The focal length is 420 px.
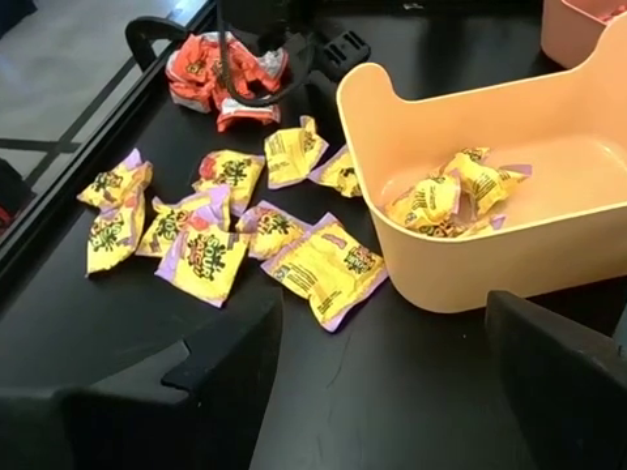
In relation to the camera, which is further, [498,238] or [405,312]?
[405,312]

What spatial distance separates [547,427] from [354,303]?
247mm

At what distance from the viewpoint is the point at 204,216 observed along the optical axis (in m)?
0.390

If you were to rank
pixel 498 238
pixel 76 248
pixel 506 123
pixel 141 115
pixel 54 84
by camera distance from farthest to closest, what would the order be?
pixel 54 84 → pixel 141 115 → pixel 76 248 → pixel 506 123 → pixel 498 238

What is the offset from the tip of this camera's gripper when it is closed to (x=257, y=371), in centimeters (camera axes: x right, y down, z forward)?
(-3.0, 0.7, -2.2)

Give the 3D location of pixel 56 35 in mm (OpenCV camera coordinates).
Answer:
(-1631, -1272, 2823)

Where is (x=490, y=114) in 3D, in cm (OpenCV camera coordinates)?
(15.8, -10.8, 36.5)

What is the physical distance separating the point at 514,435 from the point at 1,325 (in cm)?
41.7

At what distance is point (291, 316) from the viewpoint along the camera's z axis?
13.10 inches

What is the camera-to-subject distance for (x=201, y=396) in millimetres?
62

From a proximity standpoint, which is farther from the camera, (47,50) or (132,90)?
(47,50)

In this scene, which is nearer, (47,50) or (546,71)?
(546,71)

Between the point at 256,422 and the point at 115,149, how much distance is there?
0.499 metres

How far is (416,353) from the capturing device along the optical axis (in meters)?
0.296

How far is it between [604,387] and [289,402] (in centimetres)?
25.6

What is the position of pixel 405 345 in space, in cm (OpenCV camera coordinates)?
(6.7, 8.0, 30.1)

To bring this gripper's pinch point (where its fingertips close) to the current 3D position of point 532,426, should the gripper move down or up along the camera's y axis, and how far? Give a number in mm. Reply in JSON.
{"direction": "down", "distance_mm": 18}

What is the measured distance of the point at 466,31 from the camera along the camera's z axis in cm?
55.2

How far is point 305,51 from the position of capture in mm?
432

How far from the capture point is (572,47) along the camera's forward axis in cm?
43.7

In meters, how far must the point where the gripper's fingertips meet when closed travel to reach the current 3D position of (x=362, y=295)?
0.220

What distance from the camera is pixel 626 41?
1.070 ft

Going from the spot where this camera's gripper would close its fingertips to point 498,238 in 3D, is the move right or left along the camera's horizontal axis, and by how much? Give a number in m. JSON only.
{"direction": "right", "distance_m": 0.077}

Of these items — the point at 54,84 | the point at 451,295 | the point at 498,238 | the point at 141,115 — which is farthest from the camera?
the point at 54,84

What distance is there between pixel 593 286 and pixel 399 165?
0.621 ft

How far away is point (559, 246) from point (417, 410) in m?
0.138

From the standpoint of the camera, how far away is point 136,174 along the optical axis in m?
0.439
